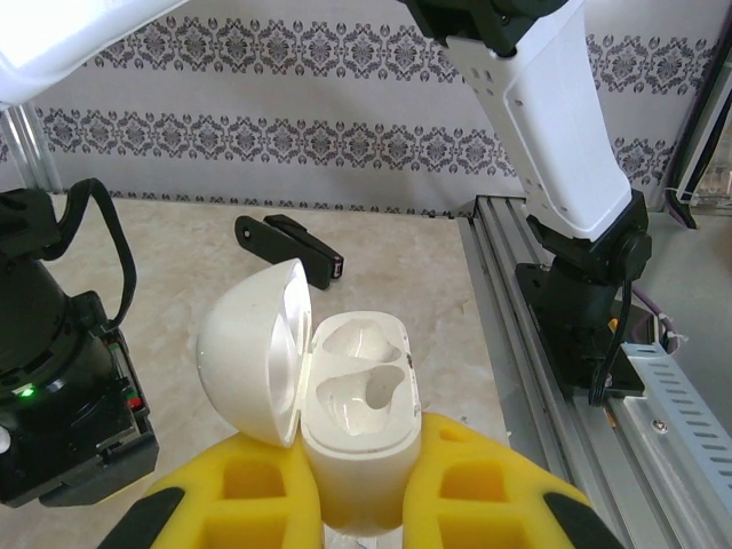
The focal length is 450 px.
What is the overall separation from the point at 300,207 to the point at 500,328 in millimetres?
419

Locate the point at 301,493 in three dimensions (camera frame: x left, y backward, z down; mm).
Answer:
(8, -61, 29)

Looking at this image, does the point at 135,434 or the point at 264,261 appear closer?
the point at 135,434

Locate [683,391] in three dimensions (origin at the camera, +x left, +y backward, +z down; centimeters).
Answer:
(-28.0, -38.3, 9.8)

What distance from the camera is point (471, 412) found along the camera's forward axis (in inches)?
14.17

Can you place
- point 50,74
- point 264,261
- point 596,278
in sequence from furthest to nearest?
point 264,261
point 596,278
point 50,74

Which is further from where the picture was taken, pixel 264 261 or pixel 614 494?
pixel 264 261

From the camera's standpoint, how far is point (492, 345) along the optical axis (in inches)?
17.09

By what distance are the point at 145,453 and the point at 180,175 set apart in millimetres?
586

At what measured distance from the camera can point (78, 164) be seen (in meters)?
0.745

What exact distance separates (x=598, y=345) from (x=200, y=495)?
1.394 feet

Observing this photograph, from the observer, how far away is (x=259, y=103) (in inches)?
26.31

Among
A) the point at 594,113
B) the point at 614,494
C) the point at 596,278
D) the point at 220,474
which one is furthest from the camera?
the point at 596,278

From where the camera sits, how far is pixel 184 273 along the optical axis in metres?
0.513

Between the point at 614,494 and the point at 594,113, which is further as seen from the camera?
the point at 614,494

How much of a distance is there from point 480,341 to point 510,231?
0.805 ft

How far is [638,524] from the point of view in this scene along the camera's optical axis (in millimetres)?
287

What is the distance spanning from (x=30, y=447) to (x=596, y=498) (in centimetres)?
33.6

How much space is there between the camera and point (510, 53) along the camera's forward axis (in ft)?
0.729

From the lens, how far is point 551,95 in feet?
0.819

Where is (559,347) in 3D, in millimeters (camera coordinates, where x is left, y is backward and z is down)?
(-186, -414, 64)

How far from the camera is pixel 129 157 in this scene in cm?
73.2

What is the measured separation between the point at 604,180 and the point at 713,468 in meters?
0.223
